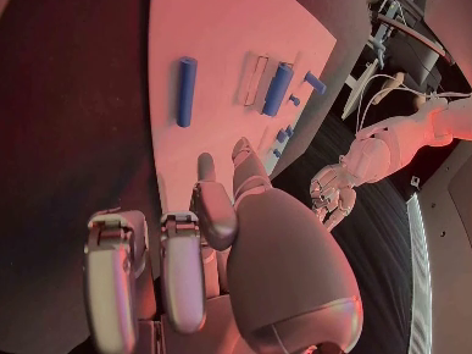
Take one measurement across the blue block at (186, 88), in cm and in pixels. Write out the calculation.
Real size ≈ 4.8 cm
Opposite edges: (185, 126), (188, 58)
Size in pixels = √((188 - 185)² + (126 - 58)²) = 68 px
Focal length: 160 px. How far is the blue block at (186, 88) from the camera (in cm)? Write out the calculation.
Distance = focal length × real size / size in pixels = 160 × 4.8 / 68 = 11.3 cm
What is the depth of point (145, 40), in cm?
8.1
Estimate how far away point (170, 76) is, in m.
0.111
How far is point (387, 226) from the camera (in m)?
1.456
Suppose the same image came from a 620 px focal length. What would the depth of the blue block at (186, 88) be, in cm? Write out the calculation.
Distance = focal length × real size / size in pixels = 620 × 4.8 / 68 = 43.8 cm
